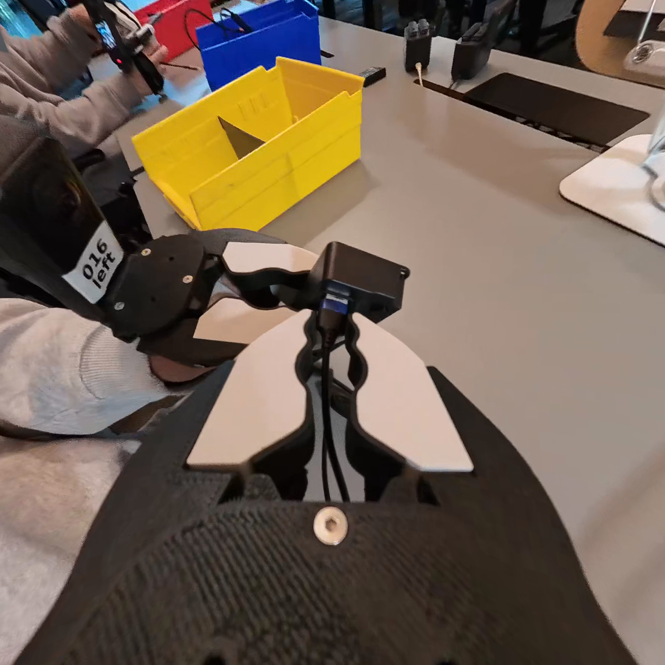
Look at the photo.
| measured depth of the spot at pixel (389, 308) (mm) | 142 |
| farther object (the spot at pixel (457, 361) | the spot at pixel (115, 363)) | spot at pixel (457, 361) |
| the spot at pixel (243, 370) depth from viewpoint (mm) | 92 |
